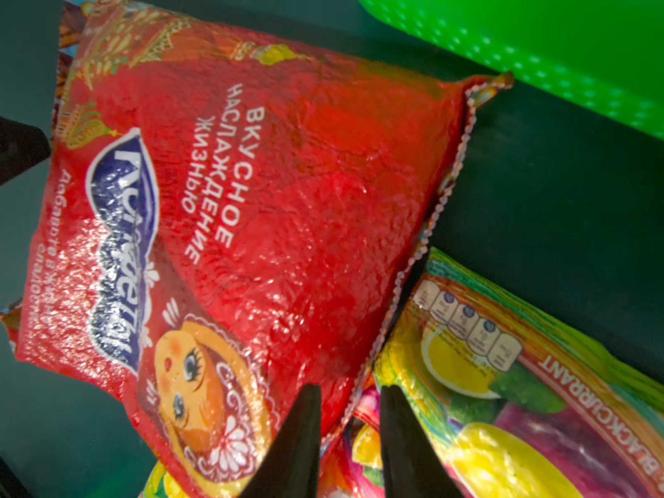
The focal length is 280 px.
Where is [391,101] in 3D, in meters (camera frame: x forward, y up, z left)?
(0.102, 0.050, -0.022)

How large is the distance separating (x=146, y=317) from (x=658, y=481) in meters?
0.191

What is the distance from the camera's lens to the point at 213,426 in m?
0.108

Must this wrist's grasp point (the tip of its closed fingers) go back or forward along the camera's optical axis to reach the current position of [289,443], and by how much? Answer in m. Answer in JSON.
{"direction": "back", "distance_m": 0.022}

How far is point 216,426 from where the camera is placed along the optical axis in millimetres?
108

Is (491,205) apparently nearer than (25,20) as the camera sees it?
Yes

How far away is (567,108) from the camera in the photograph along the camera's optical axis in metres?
0.113

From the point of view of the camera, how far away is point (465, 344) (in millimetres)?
108

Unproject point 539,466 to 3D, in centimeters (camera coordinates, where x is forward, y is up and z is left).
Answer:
(9.4, -6.9, -7.0)

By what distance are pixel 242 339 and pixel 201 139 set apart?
74 millimetres

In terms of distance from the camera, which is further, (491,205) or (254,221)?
(491,205)

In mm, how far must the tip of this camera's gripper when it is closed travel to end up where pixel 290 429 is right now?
23

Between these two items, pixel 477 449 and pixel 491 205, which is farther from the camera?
pixel 491 205

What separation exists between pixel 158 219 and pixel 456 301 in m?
0.125

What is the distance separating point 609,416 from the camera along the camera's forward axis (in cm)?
9.2

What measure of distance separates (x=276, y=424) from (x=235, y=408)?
18mm

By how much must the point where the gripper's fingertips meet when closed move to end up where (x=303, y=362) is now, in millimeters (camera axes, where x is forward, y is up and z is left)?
(6, 11, 13)

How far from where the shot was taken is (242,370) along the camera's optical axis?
103 mm

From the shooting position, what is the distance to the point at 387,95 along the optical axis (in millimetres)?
102

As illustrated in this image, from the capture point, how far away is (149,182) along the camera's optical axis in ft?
0.389

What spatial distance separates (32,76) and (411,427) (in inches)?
14.58

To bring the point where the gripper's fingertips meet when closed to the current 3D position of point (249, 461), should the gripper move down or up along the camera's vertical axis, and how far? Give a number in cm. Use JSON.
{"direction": "down", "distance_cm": 2.1}

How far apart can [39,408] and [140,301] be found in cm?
24.6

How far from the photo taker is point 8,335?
15.9 cm

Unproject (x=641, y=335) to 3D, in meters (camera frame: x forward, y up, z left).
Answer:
(0.109, -0.032, -0.123)
